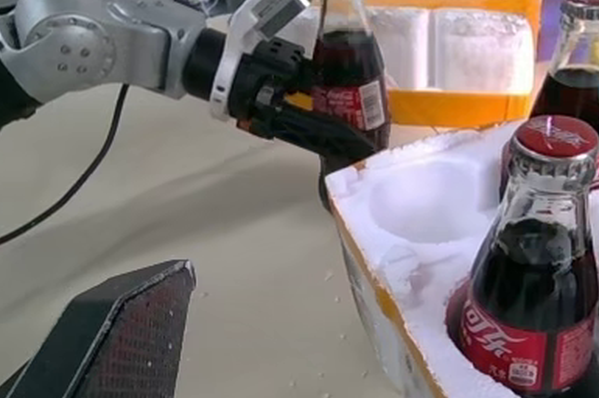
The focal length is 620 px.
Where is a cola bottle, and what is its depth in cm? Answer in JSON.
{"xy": [343, 58], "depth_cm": 38.2}
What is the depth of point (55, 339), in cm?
7.0
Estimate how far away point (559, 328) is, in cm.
21.7
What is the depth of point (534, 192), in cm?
20.1
